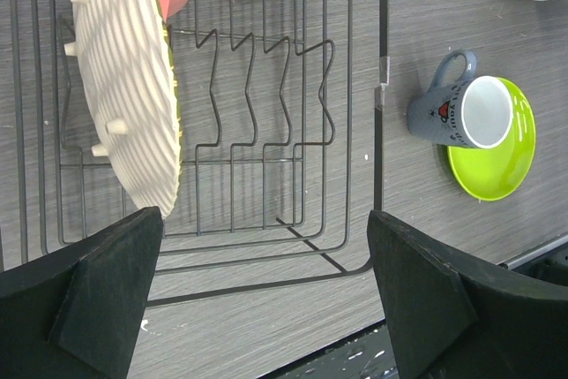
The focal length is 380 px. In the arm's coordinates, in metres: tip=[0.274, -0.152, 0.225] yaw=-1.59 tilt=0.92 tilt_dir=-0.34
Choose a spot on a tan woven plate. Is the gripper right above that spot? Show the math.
Tan woven plate: at (127, 87)
Where the gripper would land: (177, 184)
Gap right in the image ≈ -0.047 m
Gap up in the image ≈ 0.055 m
Image right, in the arm's axes = (cos(yaw), sin(yaw)) = (cos(-1.59), sin(-1.59)) = (-0.019, -1.000)
Image up, in the arm's axes = (-sin(yaw), cos(yaw)) = (1.000, -0.019)
Move = gap right · image right + gap up · image up = -0.047 · (-0.019, -1.000) + 0.055 · (1.000, -0.019) = (0.056, 0.046) m
Target = tip + move = (0.274, -0.152) + (0.056, 0.046) = (0.330, -0.106) m
Length of the move = √(0.056² + 0.046²) = 0.072 m
Lined up (within 0.02 m)? 0.072 ≥ 0.02, so no
